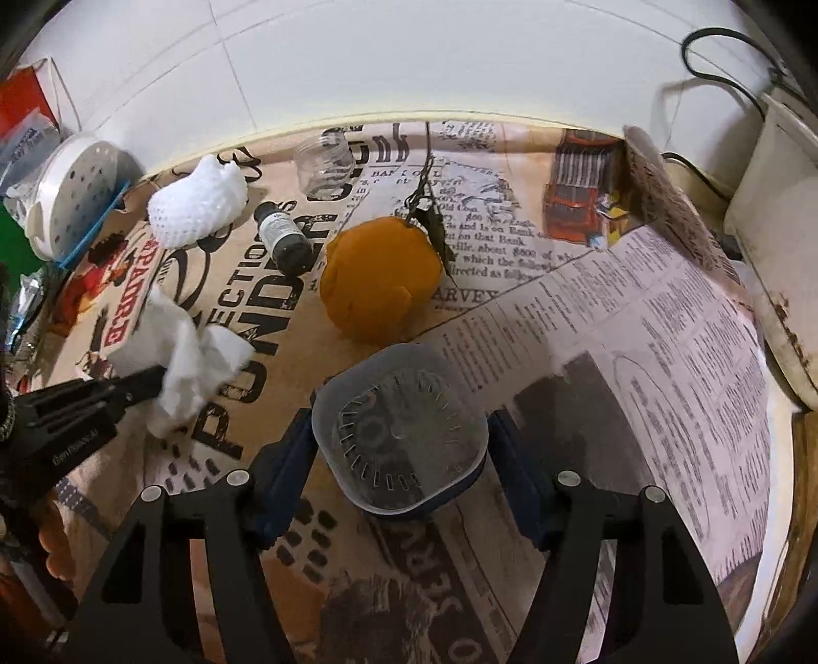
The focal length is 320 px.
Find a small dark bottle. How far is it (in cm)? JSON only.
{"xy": [282, 238], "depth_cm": 18.8}
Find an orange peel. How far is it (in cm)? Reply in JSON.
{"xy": [378, 281], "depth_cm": 14.9}
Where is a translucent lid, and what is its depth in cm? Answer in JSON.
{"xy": [399, 433], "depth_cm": 13.1}
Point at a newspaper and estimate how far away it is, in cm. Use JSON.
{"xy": [640, 358], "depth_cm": 14.3}
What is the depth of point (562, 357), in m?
0.15
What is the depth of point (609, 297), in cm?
16.5
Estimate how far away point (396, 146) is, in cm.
25.2
